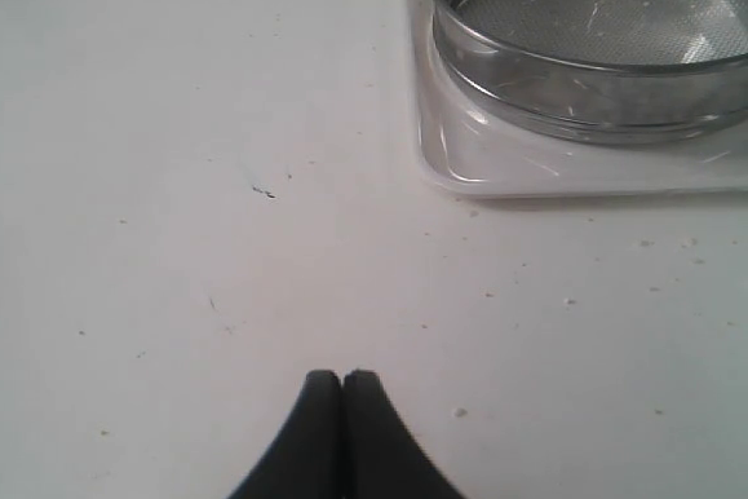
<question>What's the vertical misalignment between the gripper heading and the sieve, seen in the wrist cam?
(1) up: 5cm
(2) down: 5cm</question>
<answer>1</answer>
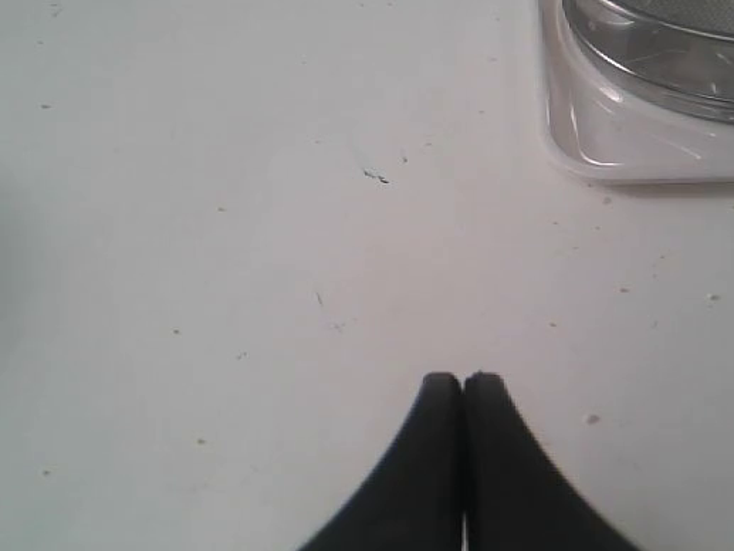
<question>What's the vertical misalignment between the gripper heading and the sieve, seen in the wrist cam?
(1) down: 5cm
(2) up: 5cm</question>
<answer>2</answer>
